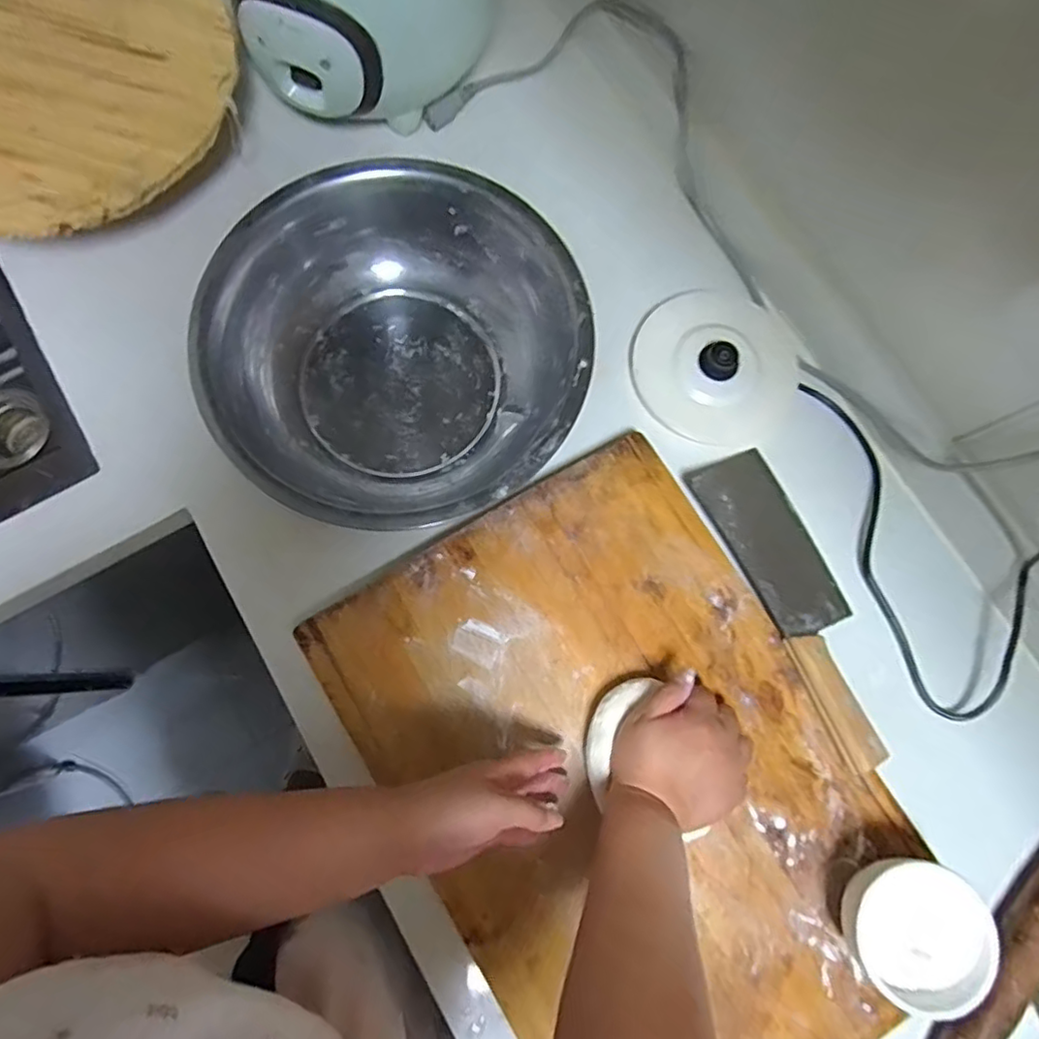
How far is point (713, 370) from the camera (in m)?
0.566
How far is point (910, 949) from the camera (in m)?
0.436
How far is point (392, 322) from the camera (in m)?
0.499
